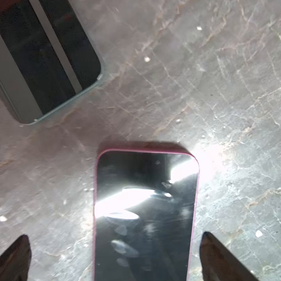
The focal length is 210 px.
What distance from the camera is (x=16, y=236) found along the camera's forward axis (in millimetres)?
158

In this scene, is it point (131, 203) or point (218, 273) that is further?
point (131, 203)

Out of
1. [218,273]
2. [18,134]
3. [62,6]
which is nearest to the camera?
[218,273]

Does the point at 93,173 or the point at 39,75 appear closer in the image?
the point at 39,75

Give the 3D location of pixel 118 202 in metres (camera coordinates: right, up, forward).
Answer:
(-0.017, -0.041, 0.151)

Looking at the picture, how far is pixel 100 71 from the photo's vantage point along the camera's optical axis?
132 millimetres

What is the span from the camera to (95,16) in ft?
0.430

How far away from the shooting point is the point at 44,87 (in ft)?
0.428

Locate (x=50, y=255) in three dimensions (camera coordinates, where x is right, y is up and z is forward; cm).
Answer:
(-7.2, -8.5, 16.4)

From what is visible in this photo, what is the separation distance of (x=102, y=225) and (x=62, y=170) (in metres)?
0.047

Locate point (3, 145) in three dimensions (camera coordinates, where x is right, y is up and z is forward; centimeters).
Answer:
(-10.1, -0.3, 14.2)

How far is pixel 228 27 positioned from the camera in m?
0.141

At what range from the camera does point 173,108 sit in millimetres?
149

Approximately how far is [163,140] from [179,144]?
1.2 cm

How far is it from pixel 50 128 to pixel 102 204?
63 millimetres

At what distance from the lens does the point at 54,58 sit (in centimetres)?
12.7

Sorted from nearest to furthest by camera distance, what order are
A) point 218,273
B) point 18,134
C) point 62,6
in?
point 218,273
point 62,6
point 18,134

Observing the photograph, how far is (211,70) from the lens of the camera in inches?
5.75

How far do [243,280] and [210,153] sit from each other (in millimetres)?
93

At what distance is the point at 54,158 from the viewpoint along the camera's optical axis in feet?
0.486

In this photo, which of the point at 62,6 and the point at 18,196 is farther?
the point at 18,196

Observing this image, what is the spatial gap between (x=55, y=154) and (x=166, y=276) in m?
0.120

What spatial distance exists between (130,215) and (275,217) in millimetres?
109
